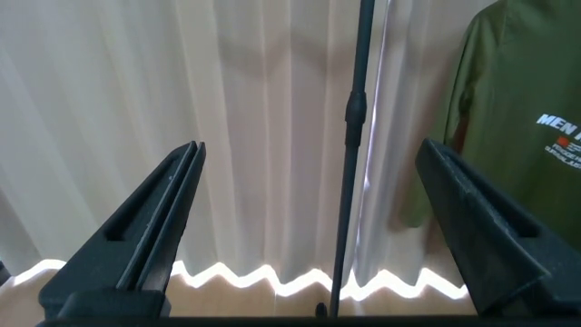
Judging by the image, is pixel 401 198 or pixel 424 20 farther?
pixel 401 198

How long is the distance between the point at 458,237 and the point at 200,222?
0.905 metres

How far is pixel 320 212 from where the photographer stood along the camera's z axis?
0.863 metres

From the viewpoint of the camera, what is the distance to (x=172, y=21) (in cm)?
62.6

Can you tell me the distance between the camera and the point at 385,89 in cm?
65.2

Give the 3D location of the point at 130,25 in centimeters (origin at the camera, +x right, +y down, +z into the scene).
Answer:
(-34.6, -30.1, 64.1)

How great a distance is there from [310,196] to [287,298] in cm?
41.4

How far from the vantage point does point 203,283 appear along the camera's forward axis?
1.065 meters

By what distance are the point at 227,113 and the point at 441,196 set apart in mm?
646

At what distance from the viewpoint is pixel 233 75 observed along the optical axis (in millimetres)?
676

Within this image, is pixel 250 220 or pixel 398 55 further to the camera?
pixel 250 220

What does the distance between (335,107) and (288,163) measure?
190 millimetres

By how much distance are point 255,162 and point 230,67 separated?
251mm

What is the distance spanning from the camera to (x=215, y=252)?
3.297 ft

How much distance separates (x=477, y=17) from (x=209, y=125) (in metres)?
0.616

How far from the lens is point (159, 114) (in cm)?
74.6

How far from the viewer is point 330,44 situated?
62.9 centimetres

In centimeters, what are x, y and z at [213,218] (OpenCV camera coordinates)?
(-22.9, 17.1, 90.9)

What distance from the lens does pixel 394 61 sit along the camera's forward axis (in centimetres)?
61.7

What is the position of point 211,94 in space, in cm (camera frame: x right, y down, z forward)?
(-18.3, -16.2, 70.0)
